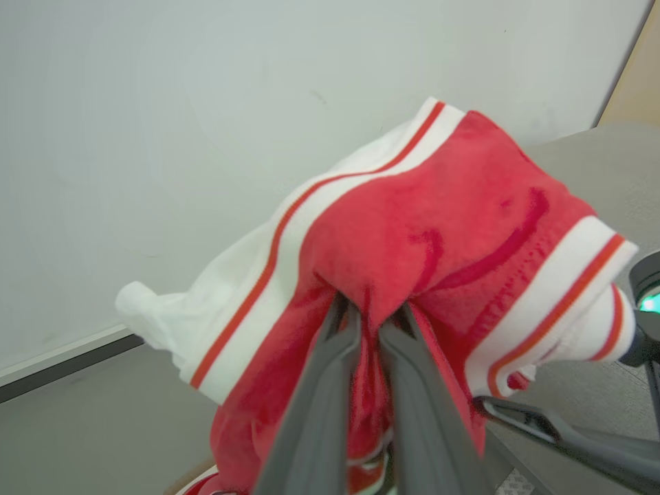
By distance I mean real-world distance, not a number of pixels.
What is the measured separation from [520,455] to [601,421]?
4.99 inches

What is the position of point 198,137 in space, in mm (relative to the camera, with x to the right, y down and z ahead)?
(-185, -156, 500)

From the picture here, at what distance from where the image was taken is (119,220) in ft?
1.686

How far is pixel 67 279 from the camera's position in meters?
0.519

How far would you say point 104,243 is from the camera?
519 mm

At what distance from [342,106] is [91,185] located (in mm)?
386

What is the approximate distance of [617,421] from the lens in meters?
0.316

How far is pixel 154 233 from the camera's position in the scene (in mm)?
539

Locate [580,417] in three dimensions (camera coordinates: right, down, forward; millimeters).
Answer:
(281, 191, 337)

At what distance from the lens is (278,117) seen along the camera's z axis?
1.746ft

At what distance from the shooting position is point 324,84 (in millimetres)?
539

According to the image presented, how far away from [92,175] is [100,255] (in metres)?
0.123

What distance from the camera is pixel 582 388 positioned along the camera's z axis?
1.117 feet
